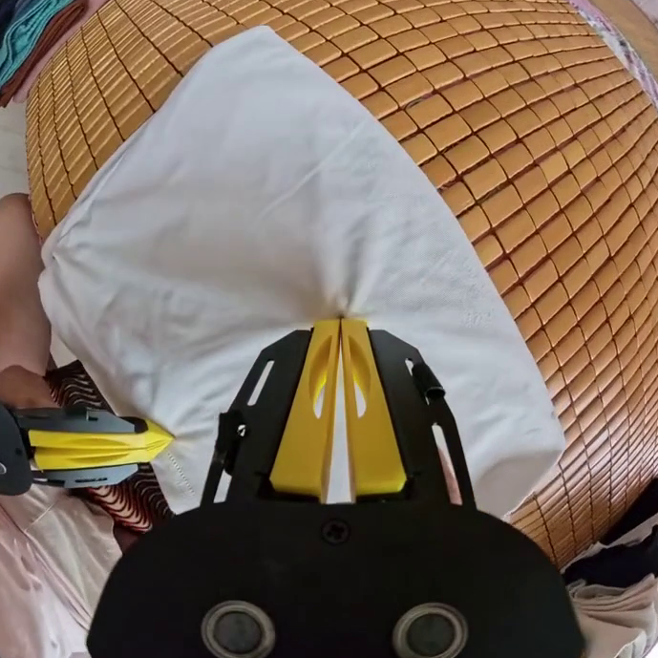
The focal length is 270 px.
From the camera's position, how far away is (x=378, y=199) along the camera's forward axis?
0.190 metres

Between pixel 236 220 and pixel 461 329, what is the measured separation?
0.199 meters

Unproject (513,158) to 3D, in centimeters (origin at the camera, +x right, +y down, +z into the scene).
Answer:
(16.9, -15.7, 18.1)

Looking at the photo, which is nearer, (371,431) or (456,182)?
(371,431)

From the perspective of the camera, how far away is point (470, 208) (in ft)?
0.626

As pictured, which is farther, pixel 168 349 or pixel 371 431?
pixel 168 349

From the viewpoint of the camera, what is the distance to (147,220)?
19.8cm

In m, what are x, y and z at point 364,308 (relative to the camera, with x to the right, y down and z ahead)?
(0.026, -0.015, 0.197)

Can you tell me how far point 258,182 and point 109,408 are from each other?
10.65 inches

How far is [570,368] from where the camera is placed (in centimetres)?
20.7

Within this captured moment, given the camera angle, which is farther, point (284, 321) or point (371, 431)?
point (284, 321)

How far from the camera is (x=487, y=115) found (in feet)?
0.574

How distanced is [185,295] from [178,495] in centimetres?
22.0

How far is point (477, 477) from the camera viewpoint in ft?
0.693

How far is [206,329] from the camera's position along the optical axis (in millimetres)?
205

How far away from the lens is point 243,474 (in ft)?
0.198

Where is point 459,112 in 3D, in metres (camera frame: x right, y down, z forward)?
(0.117, -0.195, 0.177)

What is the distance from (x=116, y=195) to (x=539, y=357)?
432 mm

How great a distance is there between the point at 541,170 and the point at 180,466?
466 millimetres

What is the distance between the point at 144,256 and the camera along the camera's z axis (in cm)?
20.3

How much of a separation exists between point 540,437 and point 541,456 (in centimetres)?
2.2
